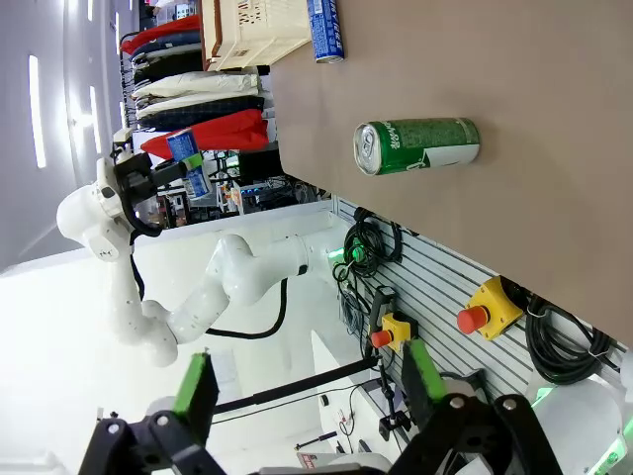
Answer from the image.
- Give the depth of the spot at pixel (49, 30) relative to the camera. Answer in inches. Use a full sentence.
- Looking through the camera, the spot at pixel (49, 30) is about 104.0in away.
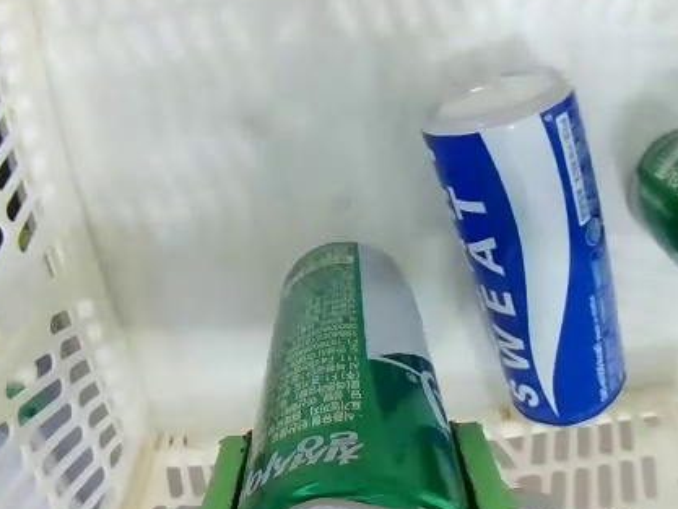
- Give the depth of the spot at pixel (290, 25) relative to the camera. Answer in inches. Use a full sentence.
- Looking through the camera, the spot at pixel (290, 25) is about 7.8in away.
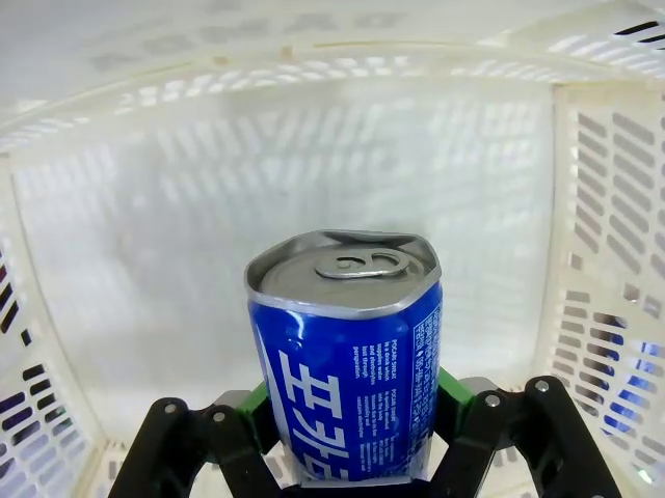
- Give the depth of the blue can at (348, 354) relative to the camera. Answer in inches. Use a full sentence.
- Looking through the camera, the blue can at (348, 354) is about 3.6in away.
